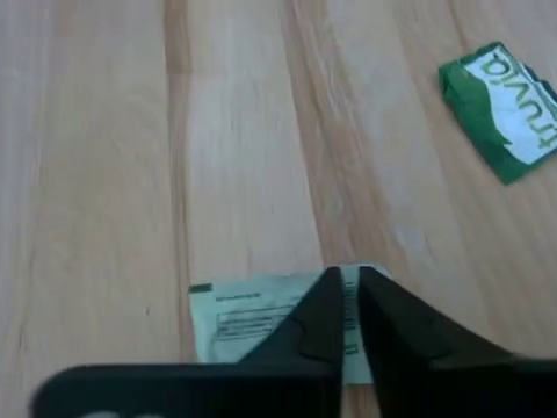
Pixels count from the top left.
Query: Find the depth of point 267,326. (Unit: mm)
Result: 114 mm.
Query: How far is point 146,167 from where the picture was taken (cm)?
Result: 13.9 cm.
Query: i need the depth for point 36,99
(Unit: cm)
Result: 15.5 cm.
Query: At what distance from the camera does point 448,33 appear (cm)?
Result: 14.9 cm.
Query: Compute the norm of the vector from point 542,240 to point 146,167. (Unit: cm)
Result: 13.9 cm.
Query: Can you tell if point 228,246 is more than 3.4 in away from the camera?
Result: Yes.
